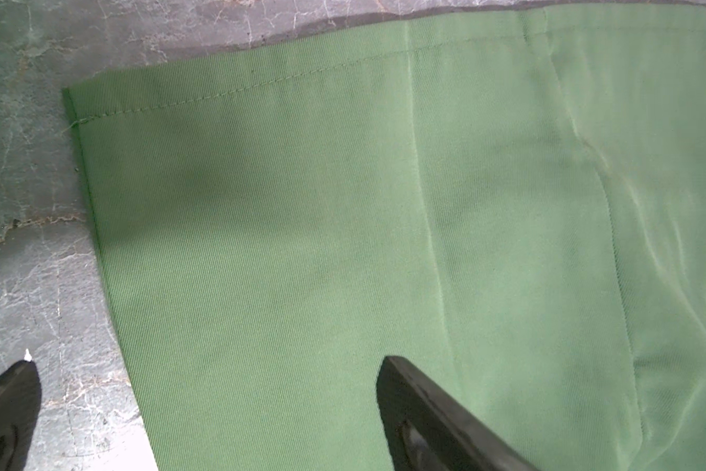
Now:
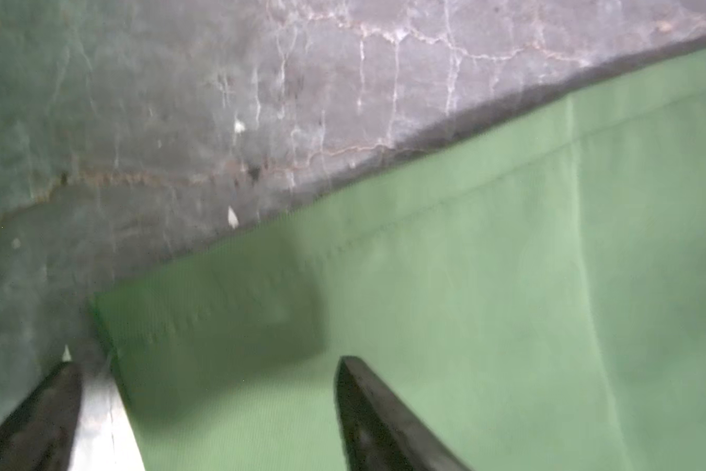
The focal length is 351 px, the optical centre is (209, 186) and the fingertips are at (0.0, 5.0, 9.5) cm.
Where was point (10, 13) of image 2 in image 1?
out of view
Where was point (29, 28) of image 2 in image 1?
out of view
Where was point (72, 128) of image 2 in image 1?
[18, 186]
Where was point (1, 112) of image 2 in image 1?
out of view
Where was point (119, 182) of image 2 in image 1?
[57, 221]
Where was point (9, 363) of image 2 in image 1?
out of view
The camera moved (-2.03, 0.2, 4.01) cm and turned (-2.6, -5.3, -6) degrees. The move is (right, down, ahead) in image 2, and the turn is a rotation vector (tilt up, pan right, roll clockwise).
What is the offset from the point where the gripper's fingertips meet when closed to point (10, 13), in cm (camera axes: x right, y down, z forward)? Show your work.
Match in image 1: out of view, so can't triangulate
Depth by eye ≈ 8.9 cm
Right of the camera ≈ -5.1 cm
Down from the camera ≈ -4.1 cm
Offset = (right, down, depth) - fingertips = (-5.1, -4.1, 8.9) - (0.0, 5.0, 9.5) = (-5.1, -9.1, -0.6) cm
Is that point where the fingertips would close? no
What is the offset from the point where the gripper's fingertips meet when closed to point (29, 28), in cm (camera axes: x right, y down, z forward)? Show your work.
Match in image 1: out of view, so can't triangulate
Depth by eye ≈ 9.0 cm
Right of the camera ≈ -4.6 cm
Down from the camera ≈ -3.8 cm
Offset = (right, down, depth) - fingertips = (-4.6, -3.8, 9.0) - (0.0, 5.0, 9.5) = (-4.6, -8.8, -0.5) cm
Is that point where the fingertips would close? no
